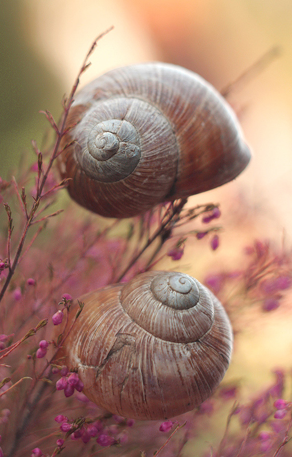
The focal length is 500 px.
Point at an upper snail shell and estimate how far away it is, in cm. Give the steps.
Location: (149, 140)
Endpoints: (59, 160), (236, 123)
Size in the image = √((236 − 59)² + (160 − 123)²) = 181 px
True size ≈ 3.7 cm
Depth = focal length × true size ÷ size in the image = 500 × 3.7 ÷ 181 = 10.2 cm
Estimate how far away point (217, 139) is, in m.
0.103
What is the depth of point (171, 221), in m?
0.110
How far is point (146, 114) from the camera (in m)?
0.100
